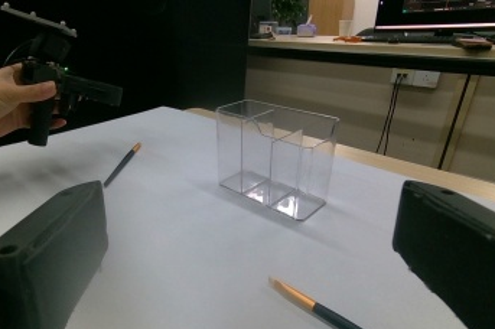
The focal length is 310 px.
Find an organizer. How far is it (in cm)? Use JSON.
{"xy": [276, 158], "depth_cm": 32.4}
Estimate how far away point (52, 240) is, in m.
0.063
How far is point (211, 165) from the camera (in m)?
0.468
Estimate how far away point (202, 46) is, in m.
1.536
